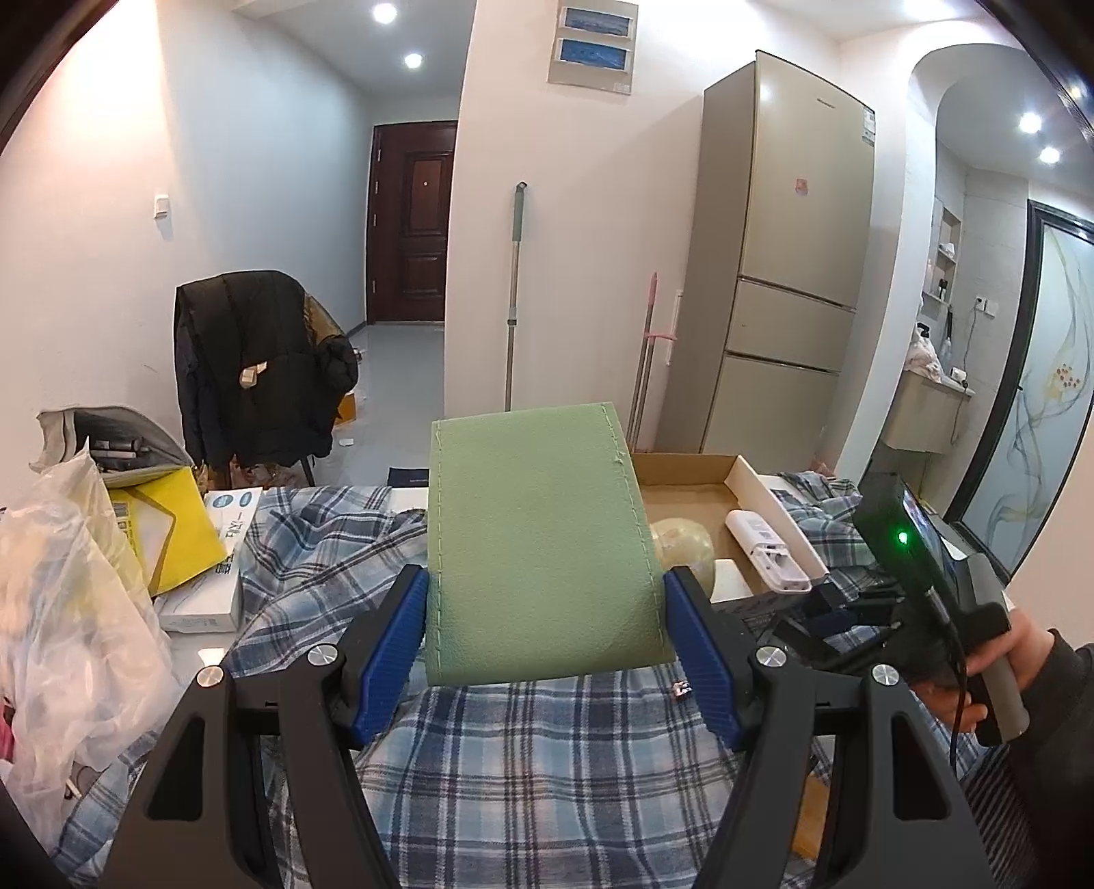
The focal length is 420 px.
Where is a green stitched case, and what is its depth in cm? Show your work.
Position in the image: (545, 572)
Edge pixels: (428, 556), (649, 532)
Span in pixels = sqrt((649 - 428)^2 + (556 - 532)^2) = 222 px
True span: about 6.5 cm
Distance from the camera = focal length * true span / span in pixels = 420 * 6.5 / 222 = 12.3 cm
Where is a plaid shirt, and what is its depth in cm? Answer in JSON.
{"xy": [602, 779], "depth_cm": 18.6}
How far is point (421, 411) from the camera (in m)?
2.262
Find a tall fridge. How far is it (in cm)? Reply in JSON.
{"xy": [780, 226], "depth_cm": 99.2}
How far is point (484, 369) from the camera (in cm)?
167.2
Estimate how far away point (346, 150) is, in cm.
252.1
